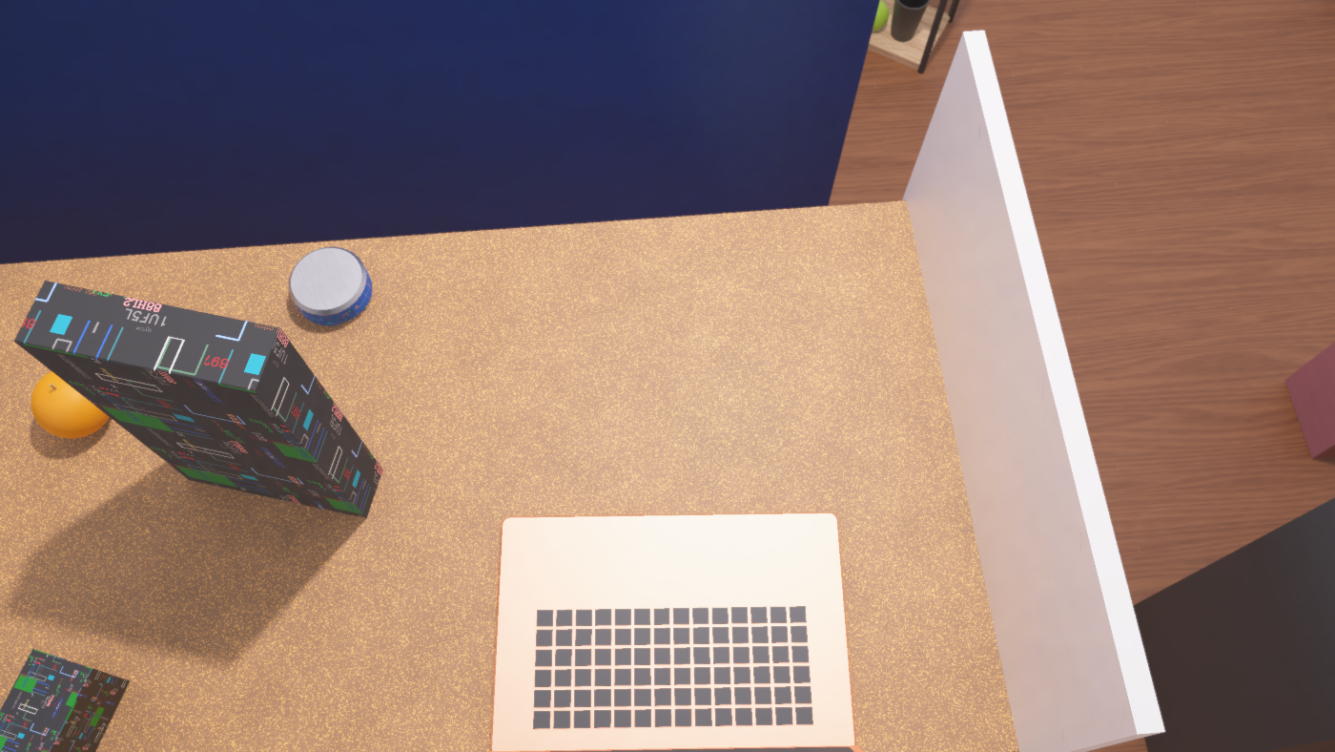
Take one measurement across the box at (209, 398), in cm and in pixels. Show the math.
Actual size: about 26.1 cm
Endpoints: (40, 362), (354, 429)
Apparent size = sqrt((354 - 40)^2 + (429 - 362)^2) = 321 px
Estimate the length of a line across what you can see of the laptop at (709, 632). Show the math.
Actual size: about 34.1 cm
Endpoints: (496, 632), (847, 632)
Apparent size = 847 - 496 = 351 px
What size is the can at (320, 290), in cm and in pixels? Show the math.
Actual size: about 8.4 cm
Endpoints: (294, 304), (365, 268)
Apparent size = sqrt((365 - 294)^2 + (304 - 268)^2) = 80 px
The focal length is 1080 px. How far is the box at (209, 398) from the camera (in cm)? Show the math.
Depth = focal length * actual size / apparent size = 1080 * 26.1 / 321 = 87.8 cm
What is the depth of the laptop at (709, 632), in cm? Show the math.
Depth = focal length * actual size / apparent size = 1080 * 34.1 / 351 = 104.9 cm
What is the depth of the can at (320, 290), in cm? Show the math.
Depth = focal length * actual size / apparent size = 1080 * 8.4 / 80 = 113.4 cm
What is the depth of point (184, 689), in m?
1.041
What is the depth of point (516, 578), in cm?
107.4
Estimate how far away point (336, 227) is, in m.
1.773
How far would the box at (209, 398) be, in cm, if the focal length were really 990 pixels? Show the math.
Depth = focal length * actual size / apparent size = 990 * 26.1 / 321 = 80.5 cm
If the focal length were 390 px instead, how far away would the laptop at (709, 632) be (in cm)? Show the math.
Depth = focal length * actual size / apparent size = 390 * 34.1 / 351 = 37.9 cm
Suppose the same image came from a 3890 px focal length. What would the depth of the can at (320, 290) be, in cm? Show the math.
Depth = focal length * actual size / apparent size = 3890 * 8.4 / 80 = 408.4 cm
